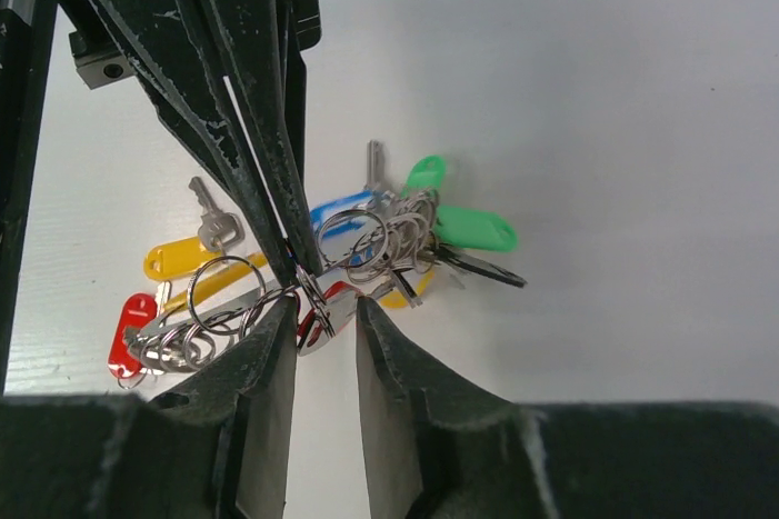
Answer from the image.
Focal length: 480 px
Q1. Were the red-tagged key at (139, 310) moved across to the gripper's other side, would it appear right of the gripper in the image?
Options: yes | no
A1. yes

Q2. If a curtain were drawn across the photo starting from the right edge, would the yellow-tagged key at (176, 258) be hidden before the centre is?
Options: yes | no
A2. no

